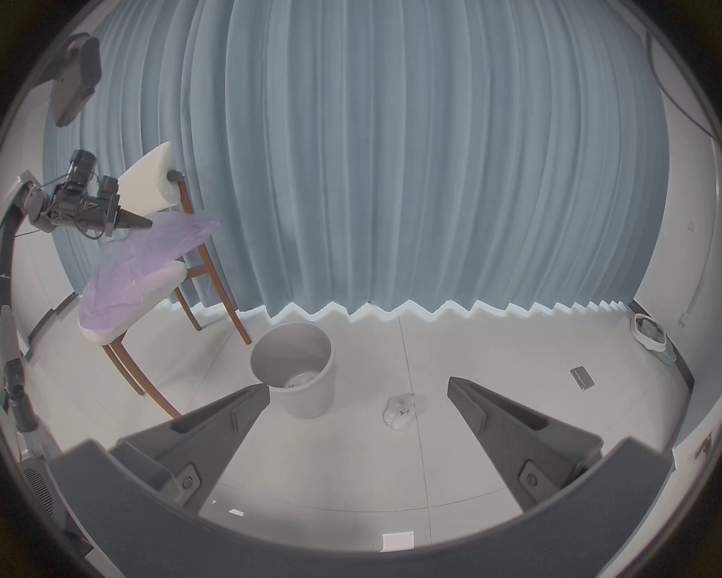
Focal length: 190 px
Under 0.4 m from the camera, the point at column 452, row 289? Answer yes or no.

no

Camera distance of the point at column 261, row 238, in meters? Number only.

0.71

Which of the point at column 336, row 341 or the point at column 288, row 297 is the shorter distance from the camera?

point at column 336, row 341

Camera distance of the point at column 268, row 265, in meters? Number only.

0.77

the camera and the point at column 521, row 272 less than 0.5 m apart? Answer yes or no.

no

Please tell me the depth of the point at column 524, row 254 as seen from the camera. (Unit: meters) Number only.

0.68

